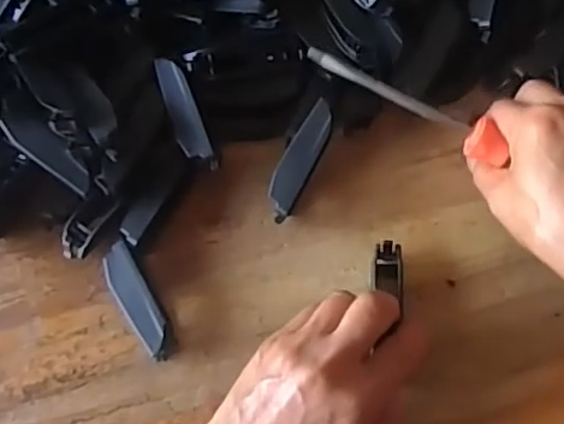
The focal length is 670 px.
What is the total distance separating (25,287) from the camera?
15.65 inches

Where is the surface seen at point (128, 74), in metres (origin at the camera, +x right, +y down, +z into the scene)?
(-0.091, -0.081, 0.400)

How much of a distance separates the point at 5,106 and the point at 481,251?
0.278 metres

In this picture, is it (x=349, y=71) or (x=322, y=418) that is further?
(x=349, y=71)

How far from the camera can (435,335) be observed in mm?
366

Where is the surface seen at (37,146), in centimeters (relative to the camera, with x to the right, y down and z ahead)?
(-13.7, -3.7, 38.3)

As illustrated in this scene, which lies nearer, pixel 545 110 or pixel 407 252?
pixel 545 110

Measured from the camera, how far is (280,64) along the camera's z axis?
1.335 feet

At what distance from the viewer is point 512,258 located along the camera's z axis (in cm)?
37.8

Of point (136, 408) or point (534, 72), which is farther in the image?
point (534, 72)

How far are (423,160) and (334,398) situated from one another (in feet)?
0.568

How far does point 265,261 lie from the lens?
39.2cm

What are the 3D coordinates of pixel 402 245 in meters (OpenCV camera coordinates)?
(0.070, 0.019, 0.386)

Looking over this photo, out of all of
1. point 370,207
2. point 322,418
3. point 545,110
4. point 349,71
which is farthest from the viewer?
point 370,207

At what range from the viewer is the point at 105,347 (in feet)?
1.249

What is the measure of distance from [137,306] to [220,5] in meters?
0.180

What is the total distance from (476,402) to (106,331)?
0.685 feet

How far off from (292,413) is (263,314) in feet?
0.308

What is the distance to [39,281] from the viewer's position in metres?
0.396

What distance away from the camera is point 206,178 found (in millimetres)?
409

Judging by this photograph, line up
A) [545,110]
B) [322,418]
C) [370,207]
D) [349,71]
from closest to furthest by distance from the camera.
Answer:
[322,418], [545,110], [349,71], [370,207]

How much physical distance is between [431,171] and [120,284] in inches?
7.58

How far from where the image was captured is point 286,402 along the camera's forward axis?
294mm
